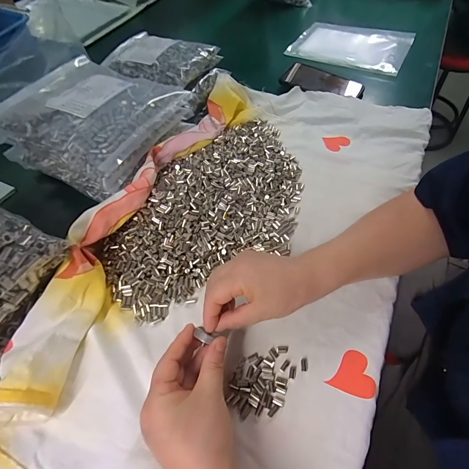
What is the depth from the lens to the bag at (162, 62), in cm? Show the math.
Edges: (101, 64), (221, 56)
Real size across the view ≈ 21.4 cm
Size in pixels = √((221 − 101)² + (64 − 56)²) = 120 px
Focal length ≈ 290 px
Depth = focal length × real size ÷ size in pixels = 290 × 21.4 ÷ 120 = 51.7 cm
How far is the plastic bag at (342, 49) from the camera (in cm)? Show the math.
Edges: (292, 43), (406, 55)
Real size across the view ≈ 27.5 cm
Size in pixels = √((406 − 292)² + (55 − 43)²) = 115 px
Depth = focal length × real size ÷ size in pixels = 290 × 27.5 ÷ 115 = 69.3 cm
